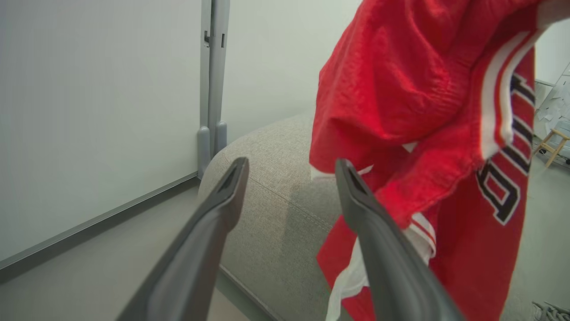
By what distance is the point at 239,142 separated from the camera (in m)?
0.433

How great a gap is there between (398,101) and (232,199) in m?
0.124

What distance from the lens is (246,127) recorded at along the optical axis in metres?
0.827

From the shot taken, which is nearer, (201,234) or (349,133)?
(201,234)

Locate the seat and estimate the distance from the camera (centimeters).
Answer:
(276, 214), 32.4 centimeters

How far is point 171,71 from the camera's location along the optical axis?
1.636 feet

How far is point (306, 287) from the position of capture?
307 mm

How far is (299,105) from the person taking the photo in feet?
3.645

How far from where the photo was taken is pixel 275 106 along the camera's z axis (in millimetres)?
932

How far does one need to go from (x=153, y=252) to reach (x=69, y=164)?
272 mm

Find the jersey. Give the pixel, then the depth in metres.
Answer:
(400, 103), 0.143 metres

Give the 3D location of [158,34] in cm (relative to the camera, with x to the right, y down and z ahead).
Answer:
(-26.7, -24.6, 44.1)

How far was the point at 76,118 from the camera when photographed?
383mm

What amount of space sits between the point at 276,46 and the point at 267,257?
686mm

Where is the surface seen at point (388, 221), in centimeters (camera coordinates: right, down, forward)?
(3.4, 2.3, 7.1)

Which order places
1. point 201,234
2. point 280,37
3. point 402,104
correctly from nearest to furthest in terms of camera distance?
point 201,234 → point 402,104 → point 280,37

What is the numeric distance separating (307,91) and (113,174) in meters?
0.880

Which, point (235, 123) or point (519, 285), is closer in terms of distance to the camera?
point (519, 285)

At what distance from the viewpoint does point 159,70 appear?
47.4cm
